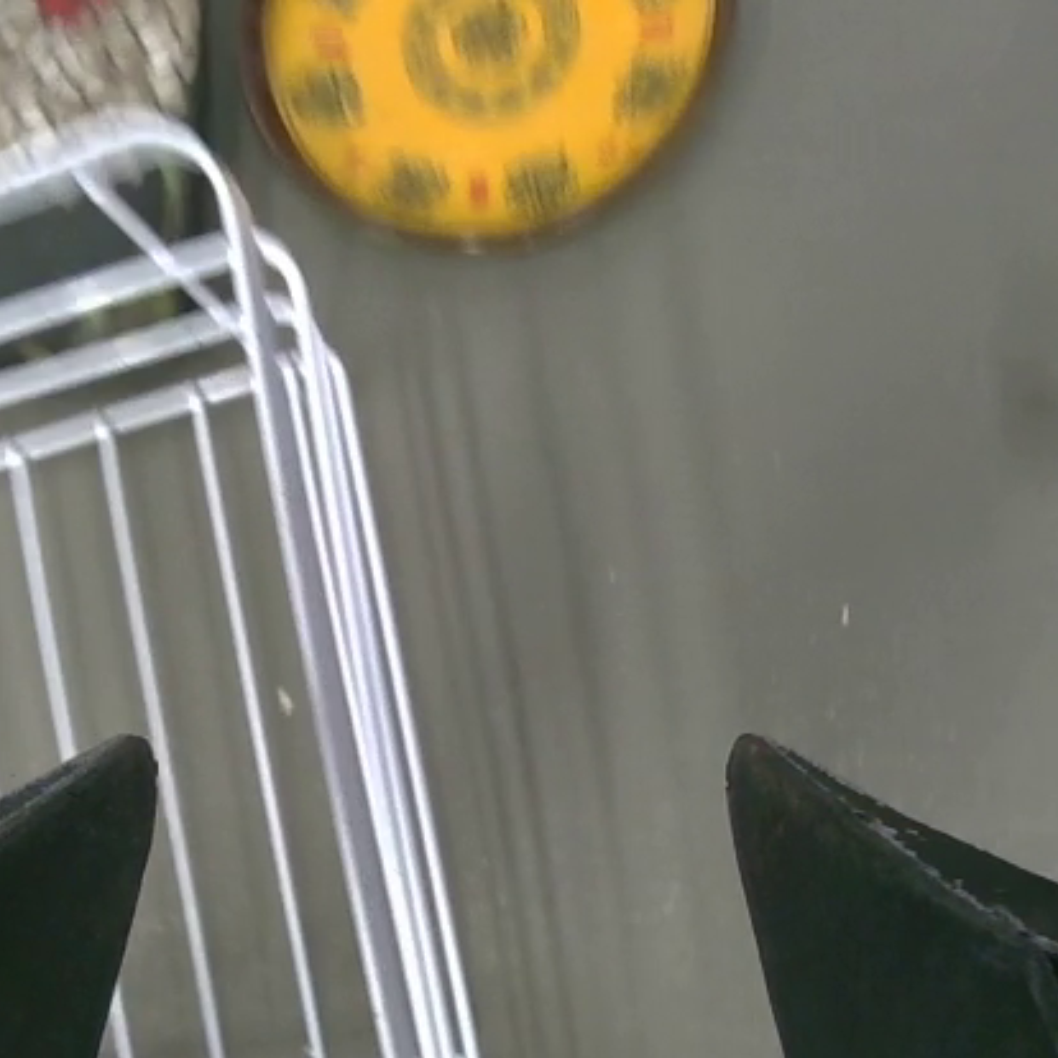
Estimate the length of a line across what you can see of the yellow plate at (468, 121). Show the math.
Actual size ~ 13.0 cm
Opposite edges: (261, 122), (681, 122)
Size in the image = 681 - 261 = 420 px
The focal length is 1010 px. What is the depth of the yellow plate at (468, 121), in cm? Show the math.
Distance = focal length * actual size / size in the image = 1010 * 13.0 / 420 = 31.3 cm
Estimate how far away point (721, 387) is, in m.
0.297
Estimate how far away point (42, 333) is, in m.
0.331
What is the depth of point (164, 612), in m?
0.320
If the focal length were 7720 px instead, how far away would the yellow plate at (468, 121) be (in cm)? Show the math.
Distance = focal length * actual size / size in the image = 7720 * 13.0 / 420 = 239.0 cm
